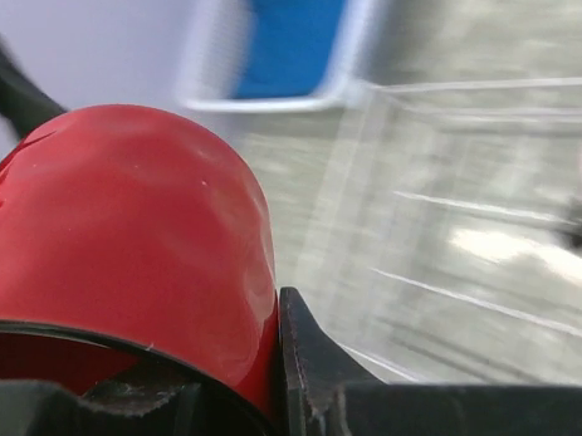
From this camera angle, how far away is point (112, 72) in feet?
2.399

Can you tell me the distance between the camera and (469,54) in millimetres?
564

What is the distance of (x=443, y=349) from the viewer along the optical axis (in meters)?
0.505

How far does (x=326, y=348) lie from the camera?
94 millimetres

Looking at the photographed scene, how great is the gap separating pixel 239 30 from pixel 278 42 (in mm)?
109

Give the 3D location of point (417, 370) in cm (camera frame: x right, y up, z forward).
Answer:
(13.4, -16.1, 51.9)

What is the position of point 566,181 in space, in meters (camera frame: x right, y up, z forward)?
(0.253, 0.033, 0.460)

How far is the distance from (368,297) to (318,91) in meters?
0.277

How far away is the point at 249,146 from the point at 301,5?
227 millimetres

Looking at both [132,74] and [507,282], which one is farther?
[132,74]

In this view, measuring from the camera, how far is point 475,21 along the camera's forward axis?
56.7cm

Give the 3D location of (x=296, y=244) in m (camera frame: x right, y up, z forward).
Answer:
(0.007, -0.037, 0.690)

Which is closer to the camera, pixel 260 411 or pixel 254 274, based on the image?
pixel 260 411

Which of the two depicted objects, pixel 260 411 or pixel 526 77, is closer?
pixel 260 411

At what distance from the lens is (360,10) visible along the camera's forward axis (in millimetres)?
555

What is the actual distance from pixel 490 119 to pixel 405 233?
150 millimetres

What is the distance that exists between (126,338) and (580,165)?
47.7 cm

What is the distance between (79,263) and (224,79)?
0.775 metres

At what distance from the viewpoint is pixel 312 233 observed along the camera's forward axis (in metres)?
0.672

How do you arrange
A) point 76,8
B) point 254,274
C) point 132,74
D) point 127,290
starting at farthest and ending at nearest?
point 132,74, point 76,8, point 254,274, point 127,290

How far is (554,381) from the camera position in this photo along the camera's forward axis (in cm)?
42.6

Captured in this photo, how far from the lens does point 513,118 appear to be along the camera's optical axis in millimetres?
510

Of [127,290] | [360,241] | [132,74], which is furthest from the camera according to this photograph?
[132,74]
